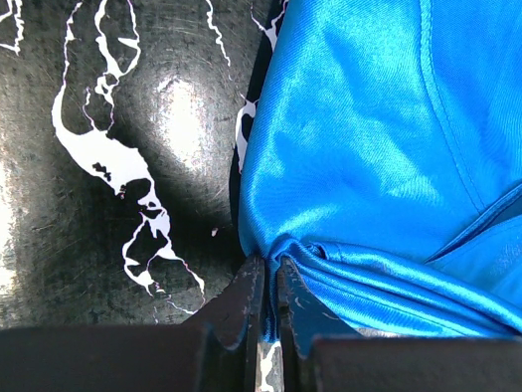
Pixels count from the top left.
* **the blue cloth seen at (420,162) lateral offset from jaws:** 6.3 centimeters right
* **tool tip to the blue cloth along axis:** 4.6 centimeters
